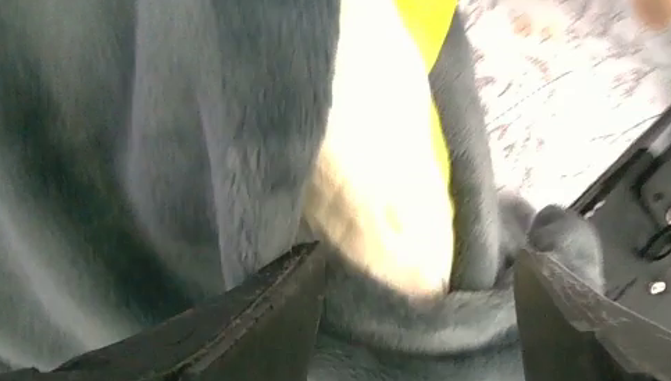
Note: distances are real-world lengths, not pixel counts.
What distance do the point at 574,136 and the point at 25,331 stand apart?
1.063 ft

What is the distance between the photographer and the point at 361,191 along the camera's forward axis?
0.487ft

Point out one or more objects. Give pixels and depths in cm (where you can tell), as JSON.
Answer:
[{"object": "pillowcase", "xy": [81, 59]}, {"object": "cream pillow", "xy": [386, 170], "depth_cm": 15.0}]

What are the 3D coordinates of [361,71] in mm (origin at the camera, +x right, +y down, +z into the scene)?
(6, -29, 143)

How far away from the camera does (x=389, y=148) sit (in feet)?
0.488

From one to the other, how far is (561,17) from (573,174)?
0.343ft

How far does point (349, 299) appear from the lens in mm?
159

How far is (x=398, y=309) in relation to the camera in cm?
16.0

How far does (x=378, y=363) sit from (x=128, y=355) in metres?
0.093

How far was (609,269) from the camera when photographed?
394mm

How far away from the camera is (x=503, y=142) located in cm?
37.4

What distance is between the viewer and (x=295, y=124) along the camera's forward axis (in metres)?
0.136

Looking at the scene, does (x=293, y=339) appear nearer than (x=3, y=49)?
Yes

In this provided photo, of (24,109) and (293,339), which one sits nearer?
(293,339)

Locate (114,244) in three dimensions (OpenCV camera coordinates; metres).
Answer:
(-0.065, 0.016, 0.188)

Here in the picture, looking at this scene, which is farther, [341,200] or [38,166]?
[38,166]

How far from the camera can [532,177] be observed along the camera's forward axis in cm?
38.1

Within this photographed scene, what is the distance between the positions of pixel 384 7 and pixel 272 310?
0.079 metres
